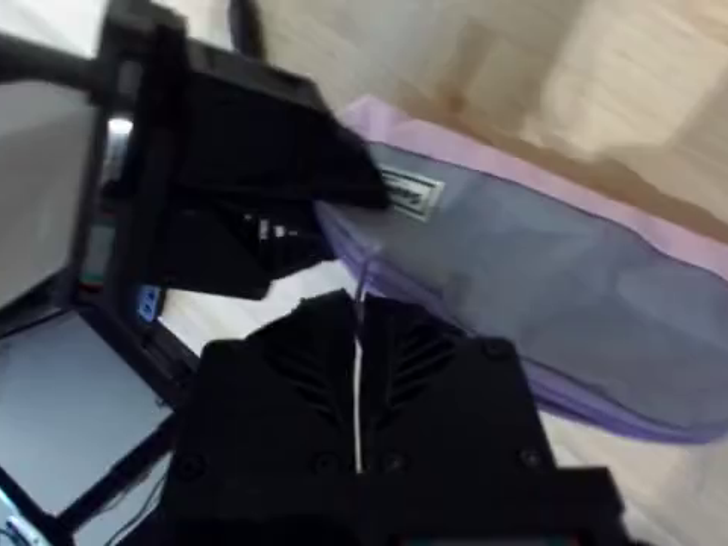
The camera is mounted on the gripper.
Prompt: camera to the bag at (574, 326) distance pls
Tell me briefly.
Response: Approximately 21.7 cm.

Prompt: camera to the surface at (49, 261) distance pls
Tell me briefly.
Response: Approximately 16.4 cm.

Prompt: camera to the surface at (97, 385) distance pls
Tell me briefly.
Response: Approximately 251.1 cm.

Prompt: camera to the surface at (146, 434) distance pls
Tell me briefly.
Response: Approximately 252.6 cm.

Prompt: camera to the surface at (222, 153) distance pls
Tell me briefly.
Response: Approximately 18.7 cm.

